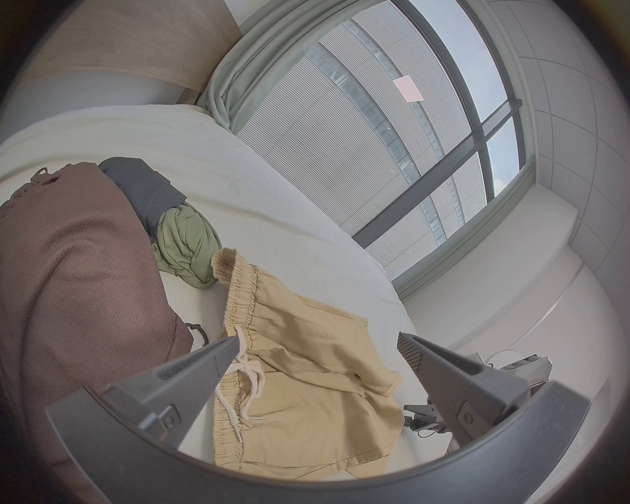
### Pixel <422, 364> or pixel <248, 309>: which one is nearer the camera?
pixel <422, 364>

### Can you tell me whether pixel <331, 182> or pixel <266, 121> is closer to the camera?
pixel <266, 121>

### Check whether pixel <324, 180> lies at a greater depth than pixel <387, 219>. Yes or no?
no

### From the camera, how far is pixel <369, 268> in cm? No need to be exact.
112 centimetres

